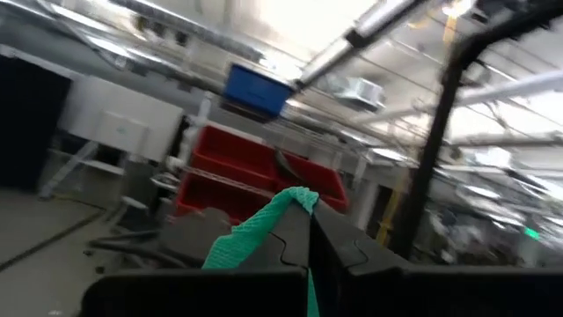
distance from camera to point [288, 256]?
6.2 centimeters.
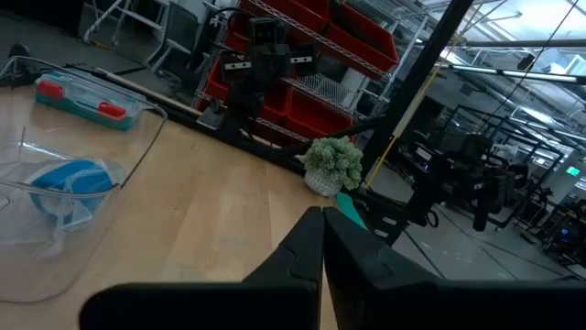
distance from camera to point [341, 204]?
69.3 centimeters.
